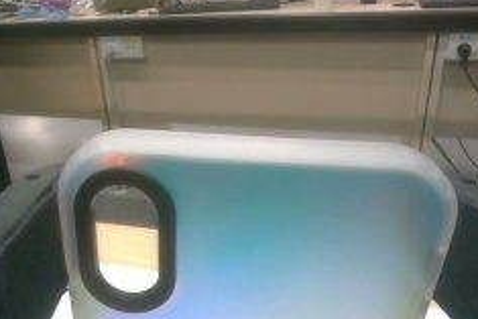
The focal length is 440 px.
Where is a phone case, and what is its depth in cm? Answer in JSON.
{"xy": [259, 269], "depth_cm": 8.1}
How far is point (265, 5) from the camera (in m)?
1.563
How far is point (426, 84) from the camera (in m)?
1.459
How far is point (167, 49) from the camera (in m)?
1.635
